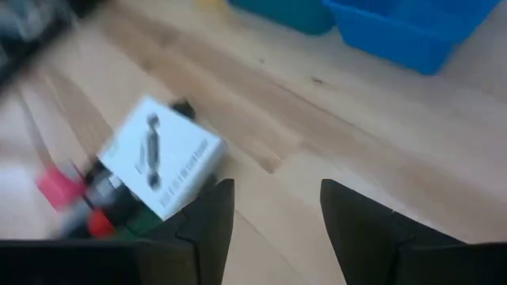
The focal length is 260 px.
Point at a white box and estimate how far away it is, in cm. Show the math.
Location: (184, 161)
Endpoints: (134, 192), (187, 120)
Size in pixels = sqrt((187 - 134)^2 + (192 - 120)^2) = 89 px
True size ≈ 8.2 cm
Depth = focal length * true size / size in pixels = 260 * 8.2 / 89 = 24.0 cm
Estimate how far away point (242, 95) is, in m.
0.288
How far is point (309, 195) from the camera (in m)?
0.216
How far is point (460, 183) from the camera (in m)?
0.183
